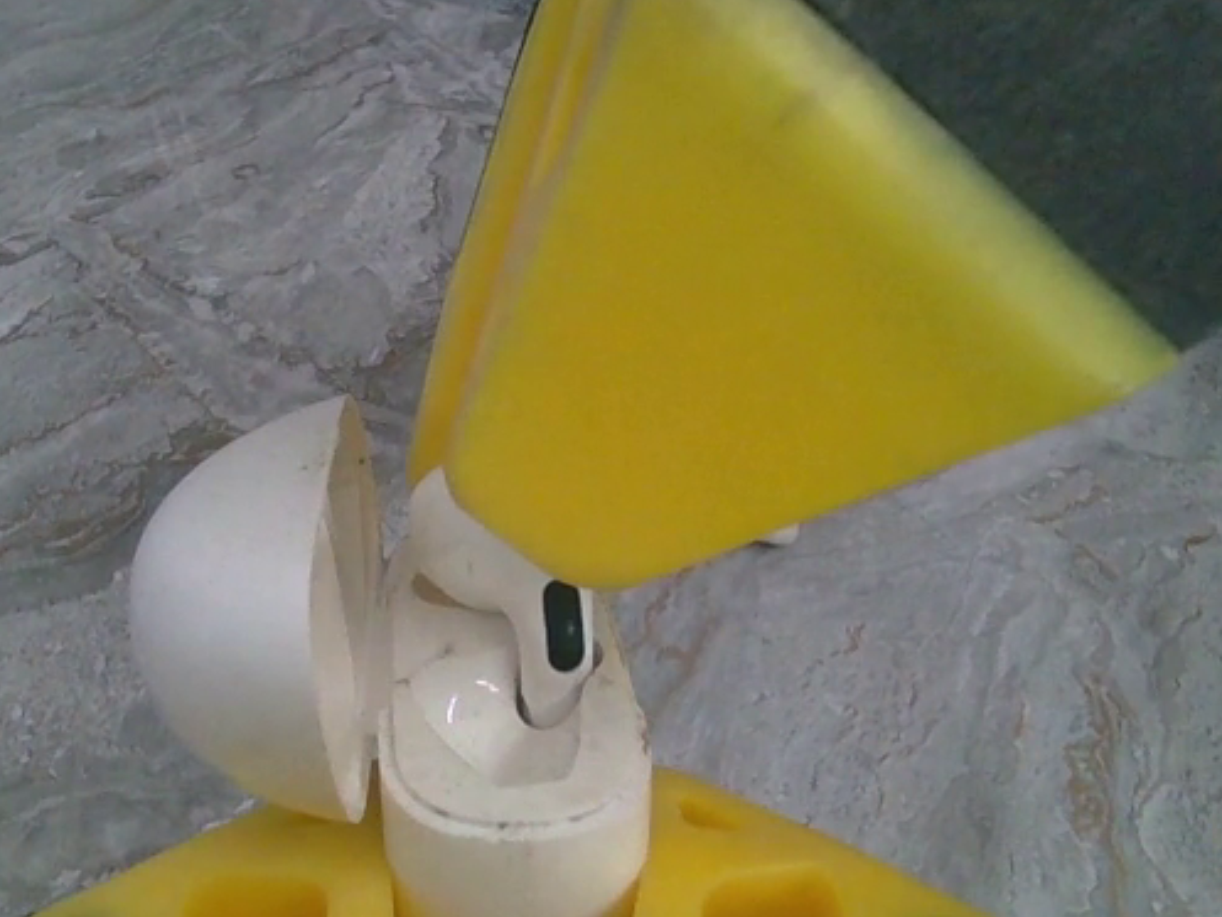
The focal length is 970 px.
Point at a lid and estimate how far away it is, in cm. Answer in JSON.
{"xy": [256, 561], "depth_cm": 6.8}
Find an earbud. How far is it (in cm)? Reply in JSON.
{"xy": [461, 556], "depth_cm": 7.4}
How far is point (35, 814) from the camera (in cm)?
22.7
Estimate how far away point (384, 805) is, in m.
0.07
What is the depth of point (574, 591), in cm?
7.1
